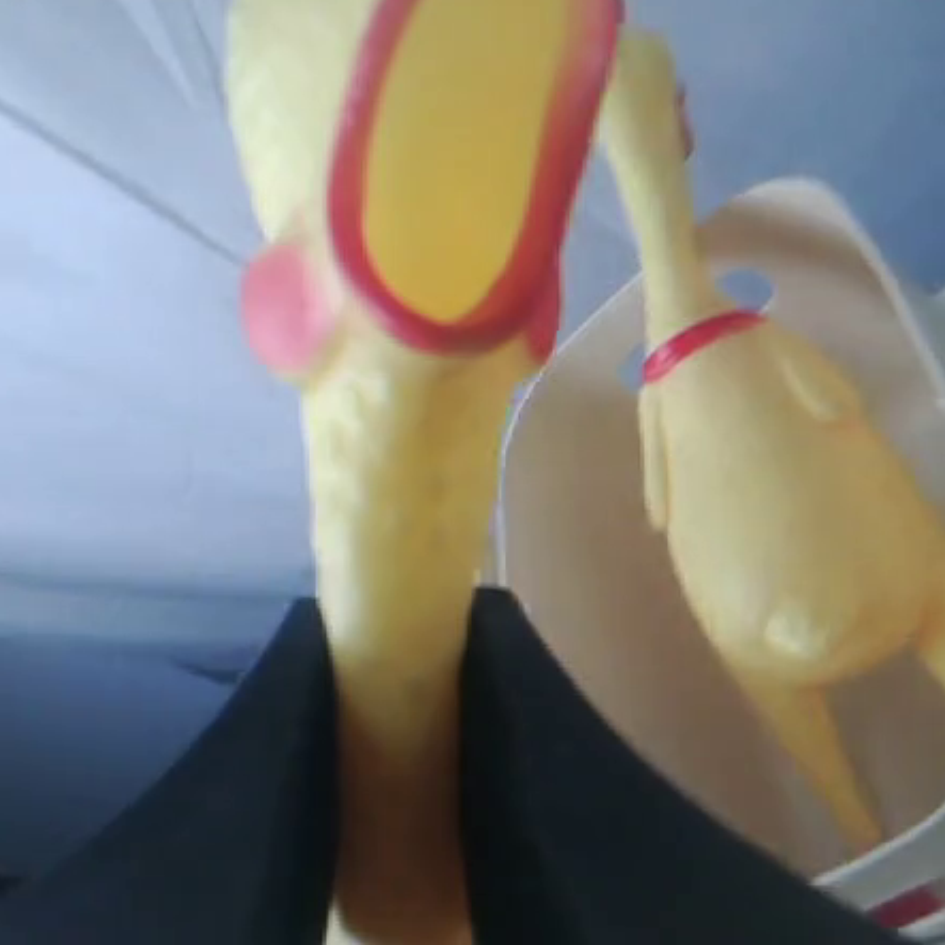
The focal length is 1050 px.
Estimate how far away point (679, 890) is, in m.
0.06
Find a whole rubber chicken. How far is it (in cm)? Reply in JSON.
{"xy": [818, 562], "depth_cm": 33.7}
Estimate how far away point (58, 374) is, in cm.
68.2
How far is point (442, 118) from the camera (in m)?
0.08
